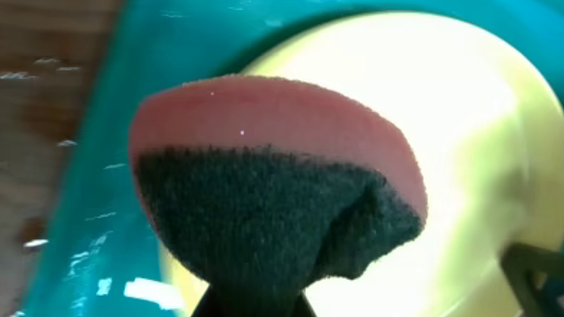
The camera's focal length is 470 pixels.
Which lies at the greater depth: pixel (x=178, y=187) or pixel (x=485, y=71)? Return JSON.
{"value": "pixel (x=485, y=71)"}
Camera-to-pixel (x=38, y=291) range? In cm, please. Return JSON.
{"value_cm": 21.0}
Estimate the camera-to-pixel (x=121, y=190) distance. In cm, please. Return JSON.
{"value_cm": 20.0}
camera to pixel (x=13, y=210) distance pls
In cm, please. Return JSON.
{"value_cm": 19.5}
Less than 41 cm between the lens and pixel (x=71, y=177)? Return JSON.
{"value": true}
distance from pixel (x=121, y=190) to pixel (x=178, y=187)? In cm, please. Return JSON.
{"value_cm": 14.3}
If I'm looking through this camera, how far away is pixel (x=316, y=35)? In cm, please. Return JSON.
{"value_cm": 19.2}
